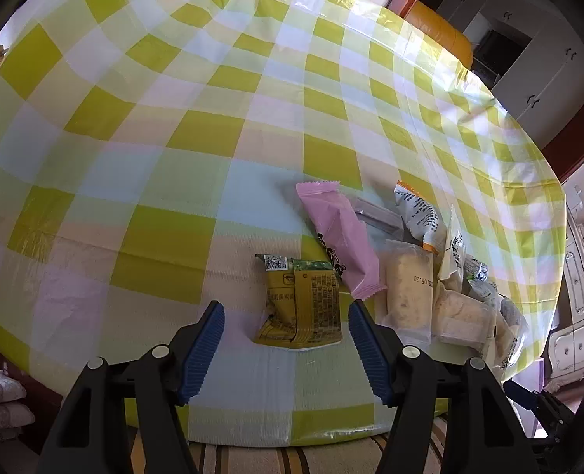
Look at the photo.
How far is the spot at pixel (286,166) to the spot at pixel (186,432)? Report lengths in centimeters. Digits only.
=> 19.6
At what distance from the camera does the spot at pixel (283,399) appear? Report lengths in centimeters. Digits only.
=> 11.0
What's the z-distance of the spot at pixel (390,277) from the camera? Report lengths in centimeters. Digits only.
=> 15.6
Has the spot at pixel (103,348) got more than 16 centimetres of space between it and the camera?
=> No
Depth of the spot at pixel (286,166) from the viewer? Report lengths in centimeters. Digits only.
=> 18.7
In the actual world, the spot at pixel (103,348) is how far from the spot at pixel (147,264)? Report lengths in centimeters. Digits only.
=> 5.7
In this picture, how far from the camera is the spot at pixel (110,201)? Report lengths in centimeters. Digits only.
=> 12.7
